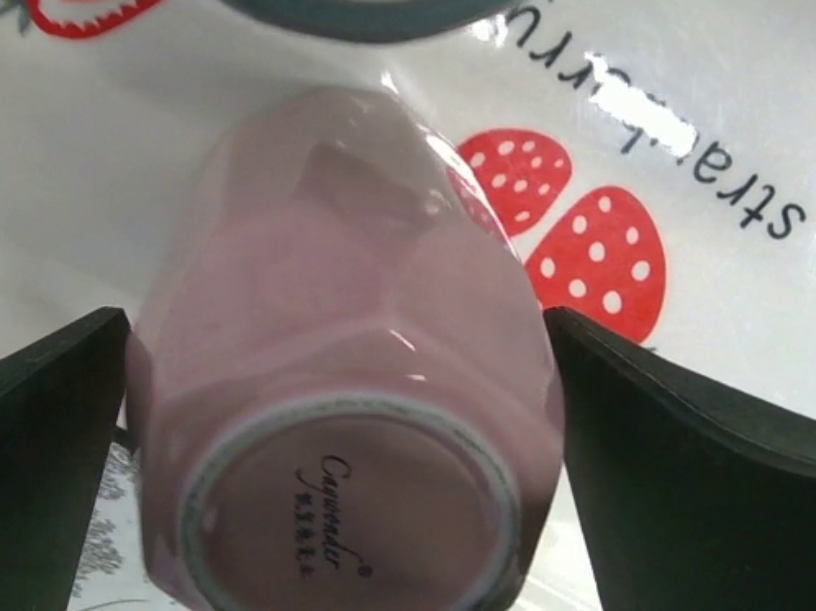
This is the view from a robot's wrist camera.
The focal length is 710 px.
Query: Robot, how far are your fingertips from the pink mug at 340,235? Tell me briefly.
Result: The distance separating the pink mug at 340,235 from the fingertips is 4.8cm.
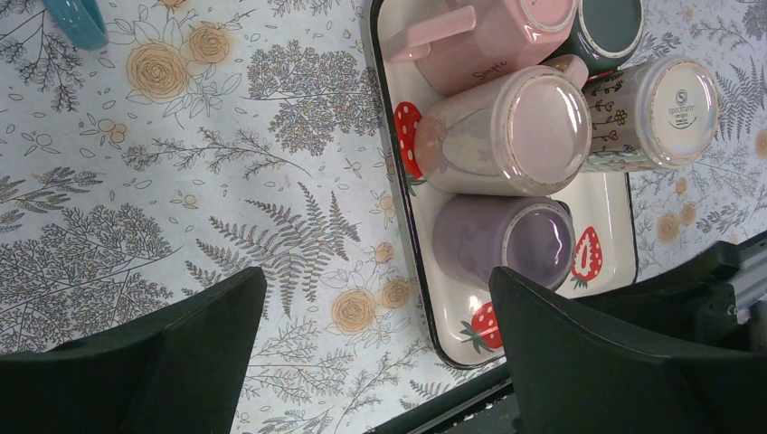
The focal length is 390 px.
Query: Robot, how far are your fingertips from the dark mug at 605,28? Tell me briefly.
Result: The distance separating the dark mug at 605,28 from the fingertips is 28.4cm.
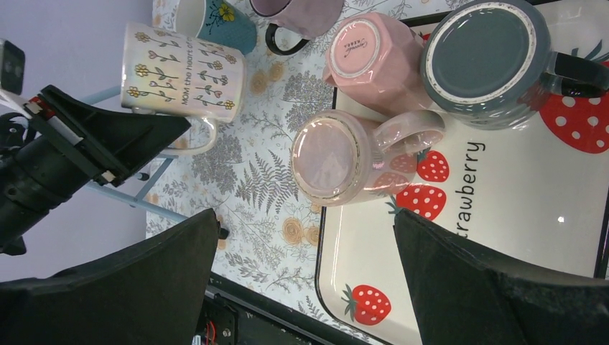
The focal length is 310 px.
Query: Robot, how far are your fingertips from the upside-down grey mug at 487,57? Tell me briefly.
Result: The distance separating the upside-down grey mug at 487,57 from the fingertips is 17.7cm.
